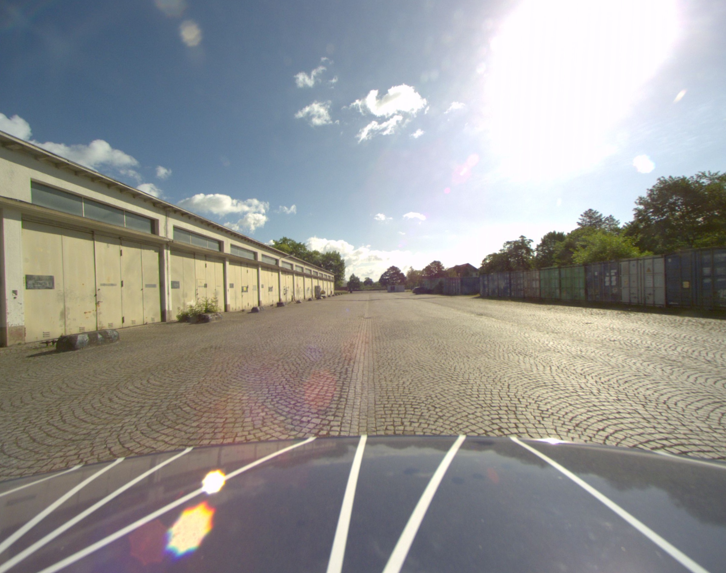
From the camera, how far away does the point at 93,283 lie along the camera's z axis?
34.1 feet

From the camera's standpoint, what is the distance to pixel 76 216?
392 inches

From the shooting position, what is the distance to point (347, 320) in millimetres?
15333

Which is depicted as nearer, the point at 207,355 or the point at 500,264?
the point at 207,355

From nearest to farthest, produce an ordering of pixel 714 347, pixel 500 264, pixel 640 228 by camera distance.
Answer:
pixel 714 347 → pixel 640 228 → pixel 500 264

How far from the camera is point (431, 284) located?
2451 inches

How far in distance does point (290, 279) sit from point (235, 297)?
48.5ft

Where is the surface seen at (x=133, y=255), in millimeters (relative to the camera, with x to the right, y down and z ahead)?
(-9583, -1276, 12243)

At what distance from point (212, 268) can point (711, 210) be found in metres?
45.0

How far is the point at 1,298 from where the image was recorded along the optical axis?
25.6 feet

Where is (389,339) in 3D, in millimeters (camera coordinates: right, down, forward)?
(897, 1779, 9758)

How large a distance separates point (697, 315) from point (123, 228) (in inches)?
949

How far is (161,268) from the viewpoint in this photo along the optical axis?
13.8 metres

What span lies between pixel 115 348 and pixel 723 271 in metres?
21.7

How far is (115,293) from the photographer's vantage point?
444 inches

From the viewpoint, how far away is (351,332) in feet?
36.8

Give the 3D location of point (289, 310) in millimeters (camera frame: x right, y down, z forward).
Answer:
(-5659, 1829, 22372)

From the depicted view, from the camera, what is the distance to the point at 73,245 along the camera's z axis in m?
9.79

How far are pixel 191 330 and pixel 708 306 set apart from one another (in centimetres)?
2165

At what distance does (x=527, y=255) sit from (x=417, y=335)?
261ft

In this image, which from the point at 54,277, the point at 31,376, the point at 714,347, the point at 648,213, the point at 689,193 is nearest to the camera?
the point at 31,376

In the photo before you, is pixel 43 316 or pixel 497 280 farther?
pixel 497 280

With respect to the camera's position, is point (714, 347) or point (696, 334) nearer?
point (714, 347)
